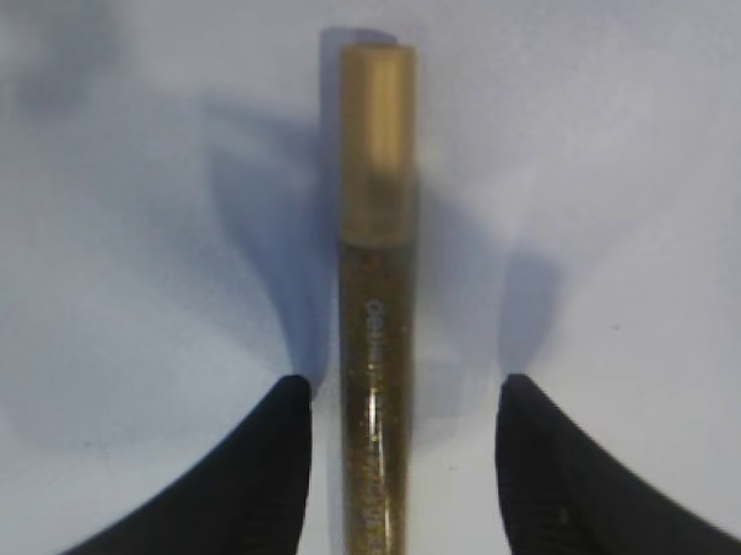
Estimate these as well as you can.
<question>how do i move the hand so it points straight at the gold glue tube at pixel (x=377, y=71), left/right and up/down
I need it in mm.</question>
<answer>left 5 mm and up 66 mm</answer>
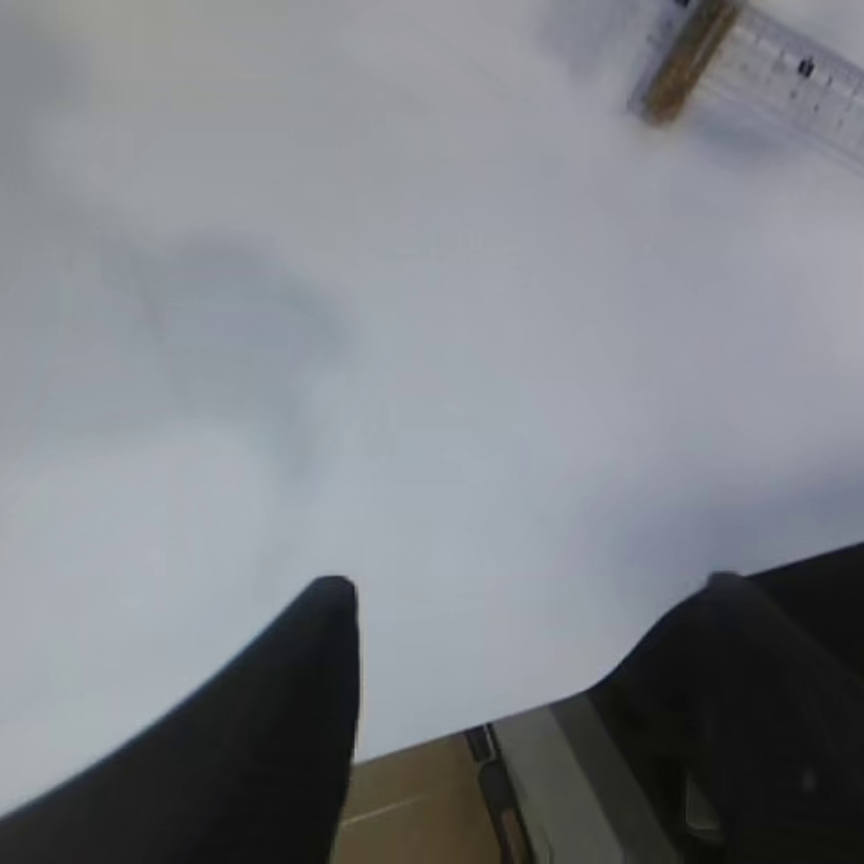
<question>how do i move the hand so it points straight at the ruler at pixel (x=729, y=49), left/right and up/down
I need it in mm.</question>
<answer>right 74 mm and up 76 mm</answer>
